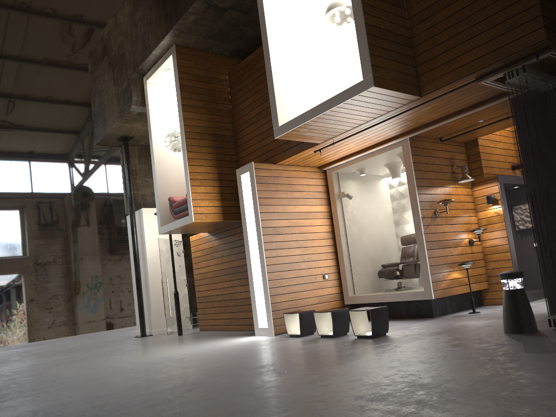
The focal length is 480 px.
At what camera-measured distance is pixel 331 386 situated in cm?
388

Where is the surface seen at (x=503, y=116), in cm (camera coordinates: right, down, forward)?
(358, -185, 765)

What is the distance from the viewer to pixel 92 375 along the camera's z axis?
6238 millimetres

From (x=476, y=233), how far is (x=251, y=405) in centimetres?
631

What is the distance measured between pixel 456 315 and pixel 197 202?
5018mm

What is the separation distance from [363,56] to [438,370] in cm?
380

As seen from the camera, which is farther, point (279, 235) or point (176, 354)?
point (279, 235)

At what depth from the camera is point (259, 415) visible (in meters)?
3.30

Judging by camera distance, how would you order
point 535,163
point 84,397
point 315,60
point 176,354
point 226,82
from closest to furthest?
point 84,397
point 535,163
point 176,354
point 315,60
point 226,82

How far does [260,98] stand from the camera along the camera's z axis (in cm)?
915

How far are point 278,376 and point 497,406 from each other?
2.21 m

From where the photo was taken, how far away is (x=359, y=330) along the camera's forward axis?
6712mm

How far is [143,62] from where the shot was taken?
997 centimetres

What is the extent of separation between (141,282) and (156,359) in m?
5.67

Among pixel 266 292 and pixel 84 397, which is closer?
pixel 84 397

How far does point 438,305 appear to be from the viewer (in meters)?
8.10

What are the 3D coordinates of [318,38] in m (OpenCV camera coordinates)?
(0.68, -3.26, 8.07)

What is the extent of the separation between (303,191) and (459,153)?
9.73ft

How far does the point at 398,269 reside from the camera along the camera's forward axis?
907 centimetres

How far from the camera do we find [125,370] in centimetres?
631

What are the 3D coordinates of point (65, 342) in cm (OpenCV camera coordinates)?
(-583, 303, 1322)

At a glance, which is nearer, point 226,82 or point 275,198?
point 275,198

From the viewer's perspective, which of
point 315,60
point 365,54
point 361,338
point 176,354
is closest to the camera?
point 365,54
